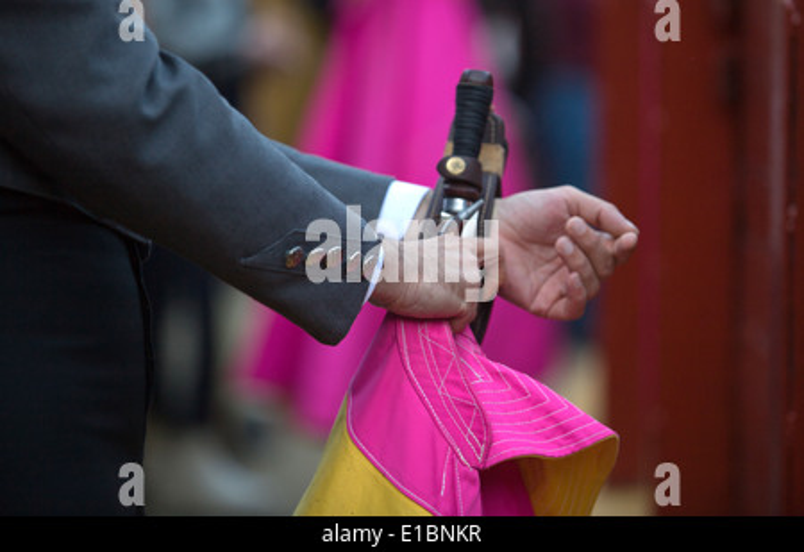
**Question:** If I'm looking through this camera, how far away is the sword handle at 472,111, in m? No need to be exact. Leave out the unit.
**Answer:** 1.5

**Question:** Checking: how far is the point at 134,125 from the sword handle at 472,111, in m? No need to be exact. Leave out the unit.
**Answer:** 0.4

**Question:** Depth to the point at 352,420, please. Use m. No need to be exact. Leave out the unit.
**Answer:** 1.4

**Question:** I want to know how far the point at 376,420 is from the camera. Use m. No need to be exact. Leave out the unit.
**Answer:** 1.4

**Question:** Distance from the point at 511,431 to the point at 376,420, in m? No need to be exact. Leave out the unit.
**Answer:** 0.1

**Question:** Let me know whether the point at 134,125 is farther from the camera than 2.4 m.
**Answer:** No

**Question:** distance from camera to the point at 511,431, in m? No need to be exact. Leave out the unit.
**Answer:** 1.4

